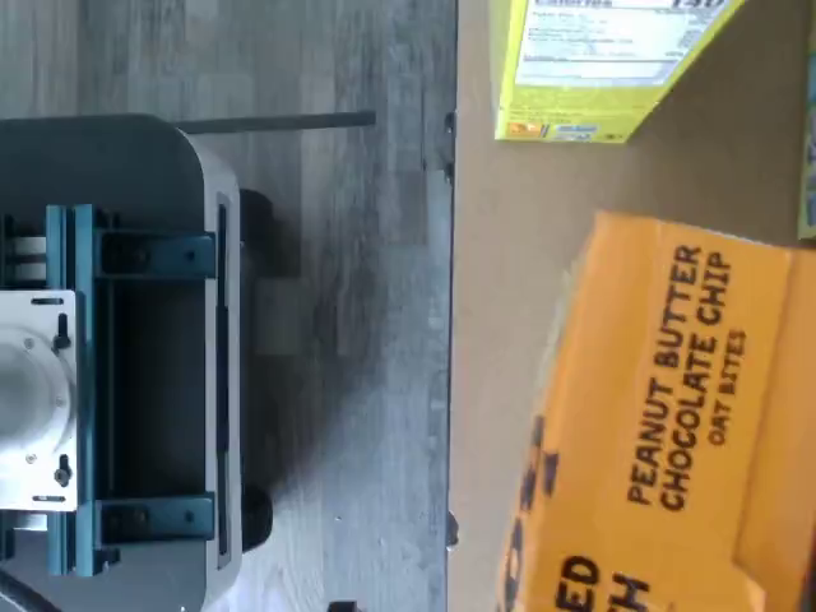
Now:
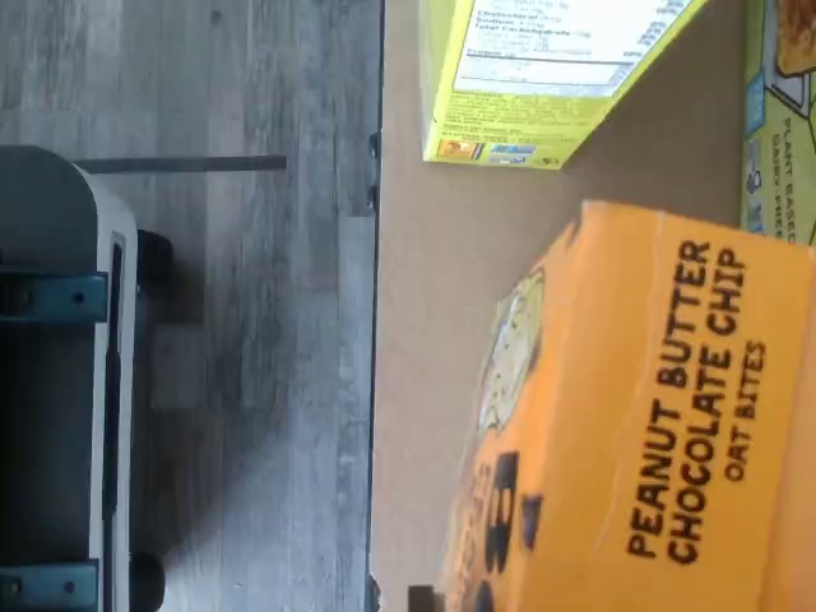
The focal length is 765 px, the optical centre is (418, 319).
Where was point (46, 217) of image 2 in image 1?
[158, 182]
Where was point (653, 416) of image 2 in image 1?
[650, 391]
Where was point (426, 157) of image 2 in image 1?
[497, 136]
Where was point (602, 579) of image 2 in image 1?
[605, 520]
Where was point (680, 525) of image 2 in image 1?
[670, 479]
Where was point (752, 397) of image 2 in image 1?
[733, 376]
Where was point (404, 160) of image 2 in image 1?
[477, 139]
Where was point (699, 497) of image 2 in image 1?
[686, 457]
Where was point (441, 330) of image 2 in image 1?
[507, 297]
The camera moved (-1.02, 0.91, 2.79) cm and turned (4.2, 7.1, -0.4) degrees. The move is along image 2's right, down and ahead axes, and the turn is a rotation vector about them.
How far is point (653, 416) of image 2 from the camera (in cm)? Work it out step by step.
Match in image 1: (650, 391)
Lens distortion: small
Corrected for the turn = (650, 391) rotated by (-4.2, -7.1, 0.4) degrees = (551, 446)
Shift in x = 551 - 653 = -102 px
Pixels from centre = 551 - 418 = 133 px
Depth = (focal length * move right - pixels from centre * move ahead) / shift = (765 * (-1.02) - 133 * 2.79) / (-102) = (-780.3 - 371.07) / (-102) = -1151.37 / (-102) = 11.3 cm
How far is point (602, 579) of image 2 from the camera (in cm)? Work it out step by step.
Match in image 1: (605, 520)
Lens distortion: small
Corrected for the turn = (605, 520) rotated by (-4.2, -7.1, 0.4) degrees = (508, 577)
Shift in x = 508 - 602 = -94 px
Pixels from centre = 508 - 418 = 90 px
Depth = (focal length * move right - pixels from centre * move ahead) / shift = (765 * (-1.02) - 90 * 2.79) / (-94) = (-780.3 - 251.1) / (-94) = -1031.4 / (-94) = 11.0 cm
